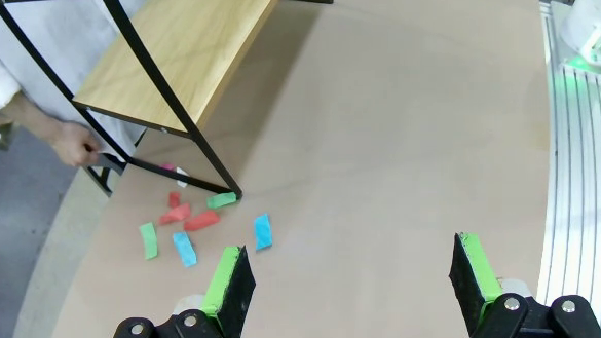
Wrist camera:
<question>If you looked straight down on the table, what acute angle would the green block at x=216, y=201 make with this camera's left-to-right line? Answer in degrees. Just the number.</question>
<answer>12</answer>
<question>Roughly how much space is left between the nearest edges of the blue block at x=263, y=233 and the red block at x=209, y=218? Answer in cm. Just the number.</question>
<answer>5.1</answer>
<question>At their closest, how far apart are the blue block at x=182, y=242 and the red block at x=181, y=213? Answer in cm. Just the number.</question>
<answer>2.0</answer>
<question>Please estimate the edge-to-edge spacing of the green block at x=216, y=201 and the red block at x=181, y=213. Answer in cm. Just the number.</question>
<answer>2.5</answer>
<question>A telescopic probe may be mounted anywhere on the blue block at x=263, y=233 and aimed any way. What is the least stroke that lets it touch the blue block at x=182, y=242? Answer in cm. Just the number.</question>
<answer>7.9</answer>
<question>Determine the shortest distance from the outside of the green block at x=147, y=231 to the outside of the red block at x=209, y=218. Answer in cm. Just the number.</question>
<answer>4.3</answer>
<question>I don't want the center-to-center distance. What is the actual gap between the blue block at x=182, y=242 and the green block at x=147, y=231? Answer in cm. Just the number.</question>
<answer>2.6</answer>
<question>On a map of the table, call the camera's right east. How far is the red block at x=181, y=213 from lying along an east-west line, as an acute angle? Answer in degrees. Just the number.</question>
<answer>23</answer>
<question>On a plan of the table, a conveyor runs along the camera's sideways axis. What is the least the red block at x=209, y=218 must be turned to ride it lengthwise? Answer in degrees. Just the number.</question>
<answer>23</answer>
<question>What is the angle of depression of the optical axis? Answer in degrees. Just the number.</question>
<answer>62</answer>
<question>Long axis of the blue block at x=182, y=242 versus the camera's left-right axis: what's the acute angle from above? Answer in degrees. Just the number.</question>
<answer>59</answer>
